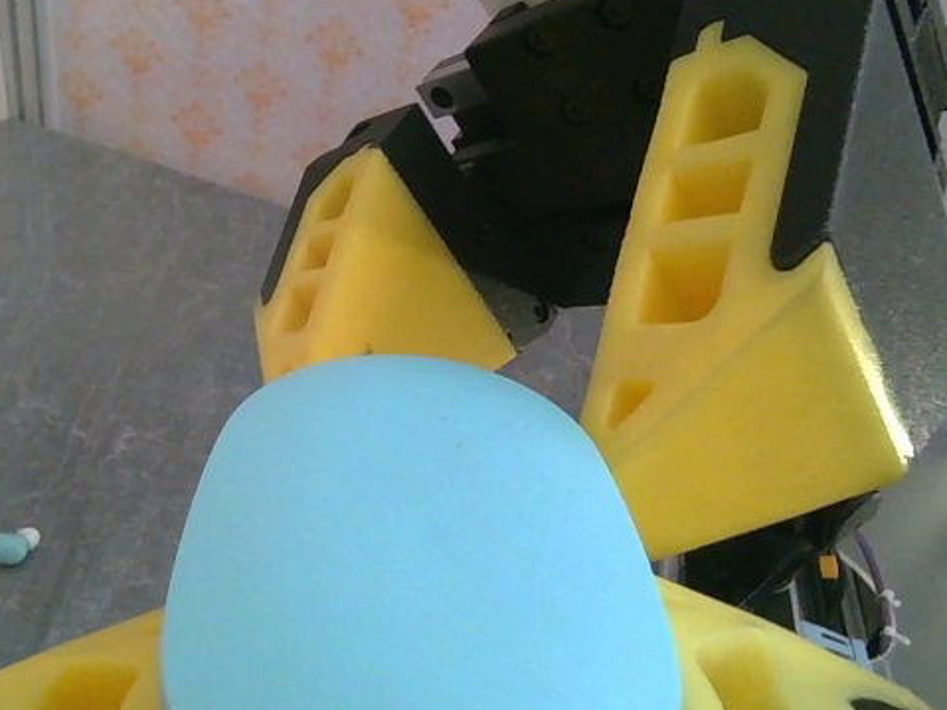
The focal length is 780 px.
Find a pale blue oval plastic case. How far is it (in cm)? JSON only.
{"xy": [416, 608], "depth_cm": 5.8}
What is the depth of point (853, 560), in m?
0.54
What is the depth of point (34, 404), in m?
0.52
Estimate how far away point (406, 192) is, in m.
0.16
